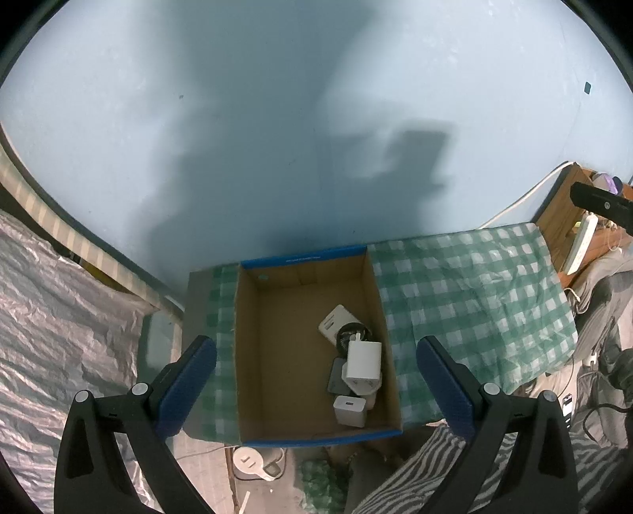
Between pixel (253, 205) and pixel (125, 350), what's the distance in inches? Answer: 19.1 inches
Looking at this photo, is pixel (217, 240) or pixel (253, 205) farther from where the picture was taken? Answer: pixel (217, 240)
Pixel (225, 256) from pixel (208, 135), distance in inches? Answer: 11.8 inches
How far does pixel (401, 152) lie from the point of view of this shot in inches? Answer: 13.3 inches
